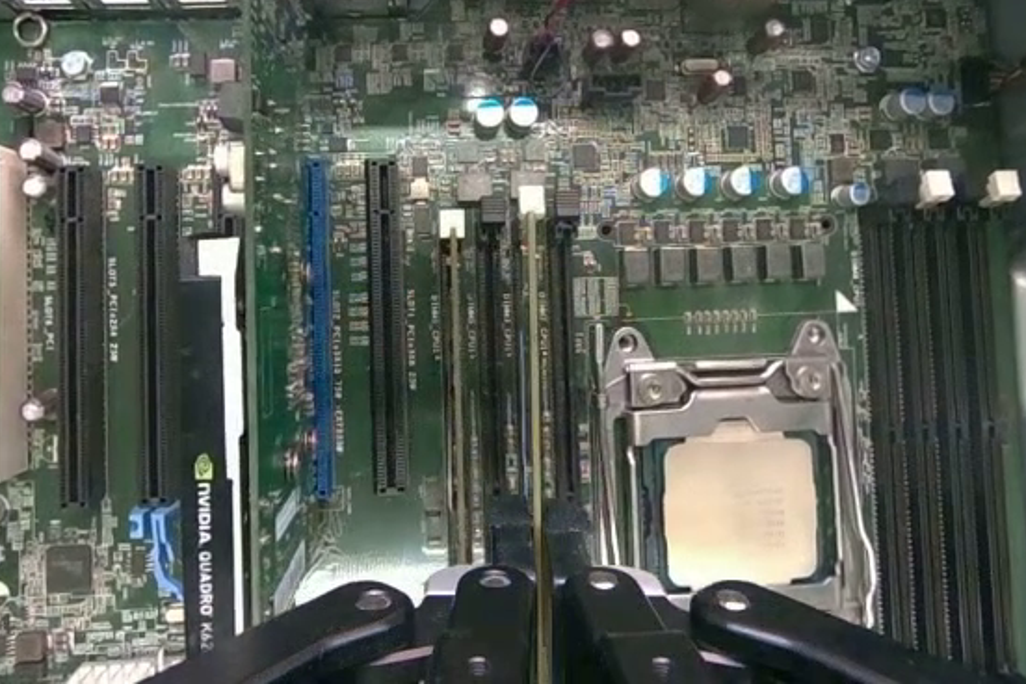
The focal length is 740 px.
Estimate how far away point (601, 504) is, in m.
0.204
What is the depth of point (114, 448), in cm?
19.7
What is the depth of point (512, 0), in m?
0.208
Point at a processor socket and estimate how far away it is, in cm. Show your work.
Location: (740, 506)
Endpoints: (598, 480), (858, 470)
Span in pixels = √((858 - 598)² + (480 - 470)²) = 260 px
Physical span ≈ 7.5 cm
Distance = focal length · physical span / span in pixels = 740 · 7.5 / 260 = 21.3 cm
